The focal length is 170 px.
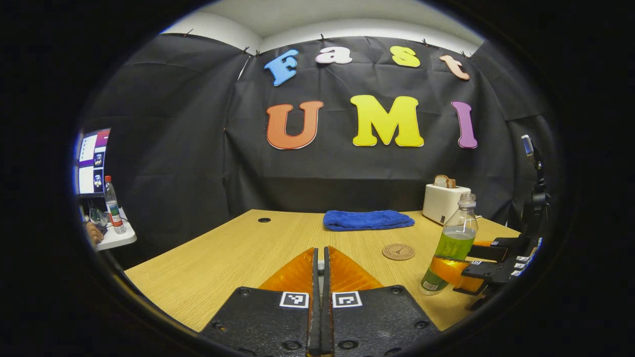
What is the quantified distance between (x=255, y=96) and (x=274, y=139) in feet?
1.26

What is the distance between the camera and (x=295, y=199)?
0.78m

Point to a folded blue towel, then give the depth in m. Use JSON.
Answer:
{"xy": [368, 219], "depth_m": 0.567}

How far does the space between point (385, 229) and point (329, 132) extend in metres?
0.55

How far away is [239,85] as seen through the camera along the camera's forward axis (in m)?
0.84

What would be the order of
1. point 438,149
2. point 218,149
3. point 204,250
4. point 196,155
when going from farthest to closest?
1. point 218,149
2. point 196,155
3. point 438,149
4. point 204,250

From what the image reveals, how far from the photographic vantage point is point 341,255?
0.12 meters

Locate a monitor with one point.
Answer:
[91,163]

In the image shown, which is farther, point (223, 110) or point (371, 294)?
point (223, 110)

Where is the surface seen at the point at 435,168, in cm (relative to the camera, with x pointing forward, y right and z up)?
(60.5, 55.0, 5.6)

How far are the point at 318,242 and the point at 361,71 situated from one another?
0.97m

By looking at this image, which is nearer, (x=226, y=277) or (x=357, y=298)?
(x=357, y=298)

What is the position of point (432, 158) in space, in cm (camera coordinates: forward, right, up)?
(60.6, 53.7, 10.7)

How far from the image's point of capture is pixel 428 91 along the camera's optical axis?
1.908 feet

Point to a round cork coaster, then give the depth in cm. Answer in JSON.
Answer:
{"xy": [398, 251], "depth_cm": 33.9}

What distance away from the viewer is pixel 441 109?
0.57 meters

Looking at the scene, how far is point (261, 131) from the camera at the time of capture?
818 mm

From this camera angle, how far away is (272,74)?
82.9 centimetres

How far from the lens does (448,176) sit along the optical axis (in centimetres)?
58.3

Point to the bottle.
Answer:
(451,244)

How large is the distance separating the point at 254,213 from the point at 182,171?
451 mm
